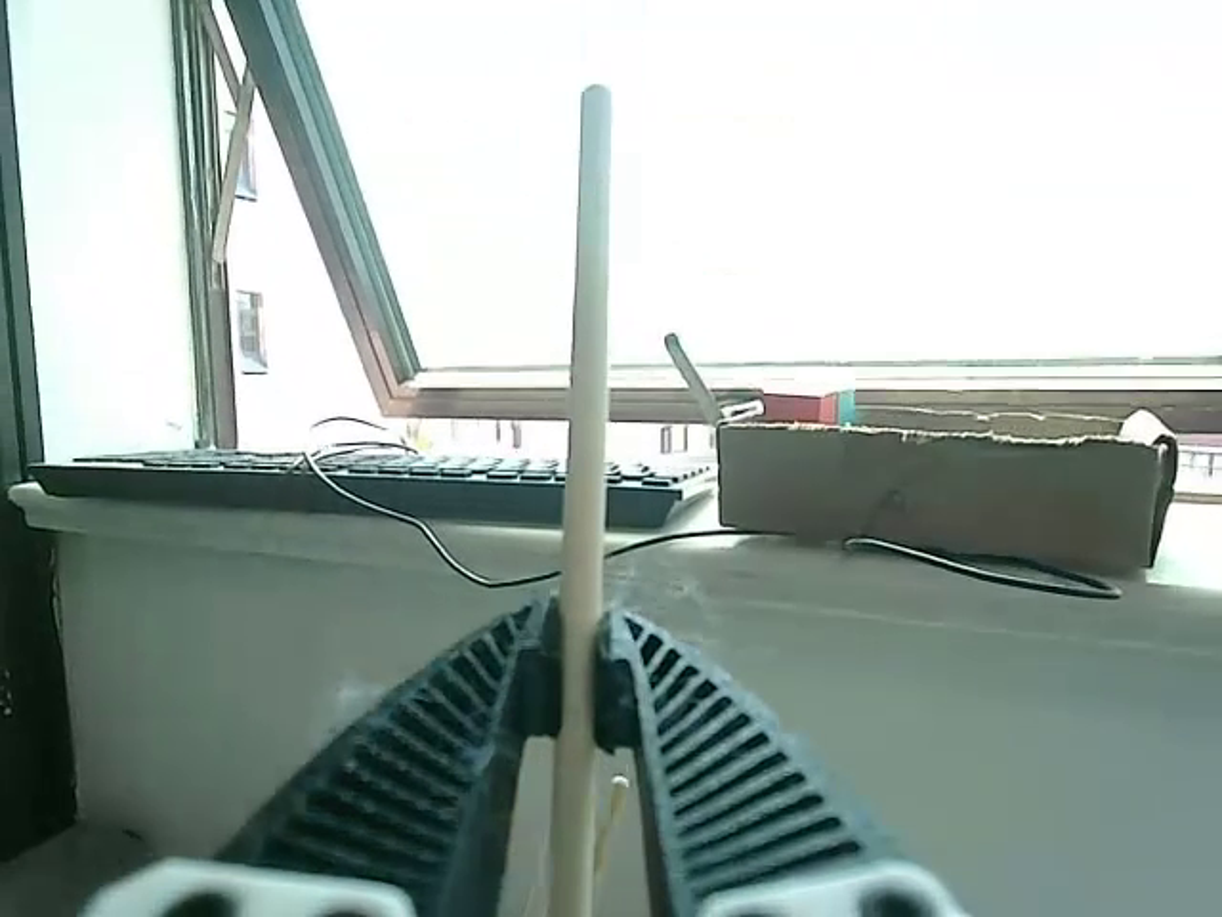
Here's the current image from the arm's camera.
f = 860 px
Of the keyboard and the cardboard box, the shallower in depth is the cardboard box.
The cardboard box measures 5.2 cm across.
The longest side of the cardboard box is approximately 18.2 cm.
